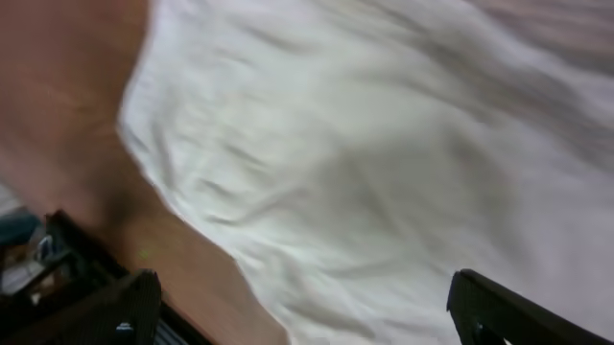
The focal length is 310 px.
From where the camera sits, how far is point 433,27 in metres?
0.188

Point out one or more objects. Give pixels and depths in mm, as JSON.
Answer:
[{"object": "creased pale cloth", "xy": [365, 154], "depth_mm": 213}]

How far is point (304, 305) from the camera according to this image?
261 mm

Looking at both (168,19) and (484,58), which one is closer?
(484,58)

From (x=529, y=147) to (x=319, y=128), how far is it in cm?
12.8

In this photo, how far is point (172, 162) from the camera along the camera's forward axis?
28.6cm

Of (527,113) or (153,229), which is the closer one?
(527,113)

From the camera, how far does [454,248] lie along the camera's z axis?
0.209 meters

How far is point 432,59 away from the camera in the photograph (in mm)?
193

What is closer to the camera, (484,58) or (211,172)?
(484,58)

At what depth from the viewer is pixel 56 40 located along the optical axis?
14.53 inches

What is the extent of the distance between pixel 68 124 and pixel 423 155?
0.441 metres

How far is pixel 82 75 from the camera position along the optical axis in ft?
1.191

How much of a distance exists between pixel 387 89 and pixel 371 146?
3.8cm

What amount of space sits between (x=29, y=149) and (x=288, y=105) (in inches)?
19.18

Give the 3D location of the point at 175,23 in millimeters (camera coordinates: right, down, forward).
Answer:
(-110, -126, 264)

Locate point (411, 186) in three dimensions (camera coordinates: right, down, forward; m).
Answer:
(0.071, 0.010, 0.208)

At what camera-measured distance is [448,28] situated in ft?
0.605
